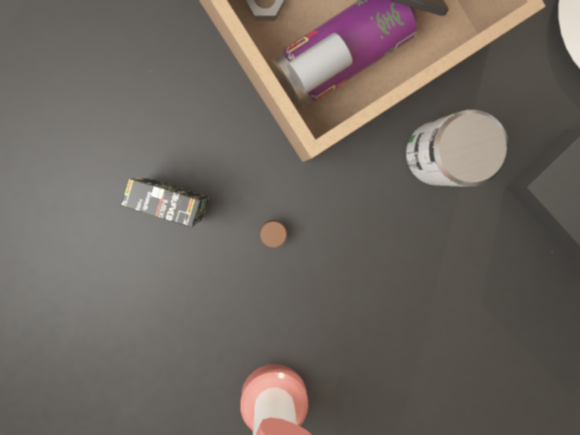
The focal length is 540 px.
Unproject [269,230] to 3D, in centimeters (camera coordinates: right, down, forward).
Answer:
(-2.2, 1.4, 59.7)

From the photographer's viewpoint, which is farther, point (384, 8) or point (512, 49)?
point (512, 49)

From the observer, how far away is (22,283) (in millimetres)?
617

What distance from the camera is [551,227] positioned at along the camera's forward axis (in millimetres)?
617

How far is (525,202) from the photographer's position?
0.621m

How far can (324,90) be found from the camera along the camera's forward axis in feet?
1.857

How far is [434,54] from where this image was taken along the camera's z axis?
616 mm

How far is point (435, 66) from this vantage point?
50.1 centimetres

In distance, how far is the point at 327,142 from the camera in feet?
1.645

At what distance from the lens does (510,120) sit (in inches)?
24.76

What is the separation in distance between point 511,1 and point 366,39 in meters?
0.143

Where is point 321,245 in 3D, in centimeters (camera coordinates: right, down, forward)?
(3.7, 3.3, 63.0)

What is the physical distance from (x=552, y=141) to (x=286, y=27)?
0.338 m

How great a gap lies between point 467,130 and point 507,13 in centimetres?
13.3

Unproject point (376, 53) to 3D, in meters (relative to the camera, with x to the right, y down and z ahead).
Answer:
(0.091, -0.171, 0.562)

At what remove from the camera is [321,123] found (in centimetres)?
61.6

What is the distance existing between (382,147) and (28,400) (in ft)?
1.658

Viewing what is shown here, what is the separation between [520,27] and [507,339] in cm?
36.8

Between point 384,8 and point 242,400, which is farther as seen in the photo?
point 242,400

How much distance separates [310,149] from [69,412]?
0.422m
